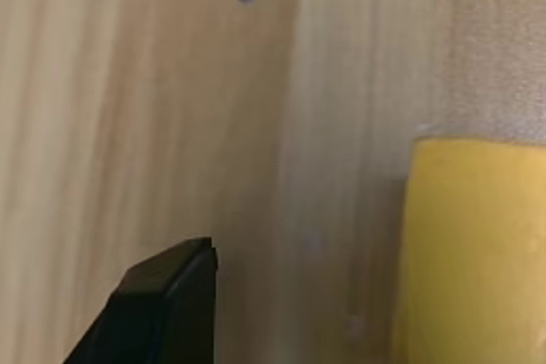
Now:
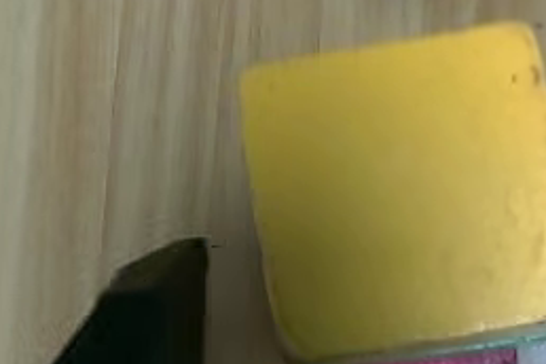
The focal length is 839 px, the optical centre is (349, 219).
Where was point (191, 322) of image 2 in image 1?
on the gripper
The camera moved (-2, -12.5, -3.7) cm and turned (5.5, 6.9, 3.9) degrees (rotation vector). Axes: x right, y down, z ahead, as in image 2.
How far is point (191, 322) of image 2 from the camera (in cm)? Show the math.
In image 1: it moves with the camera, so can't triangulate
Depth ~ 10.6 cm
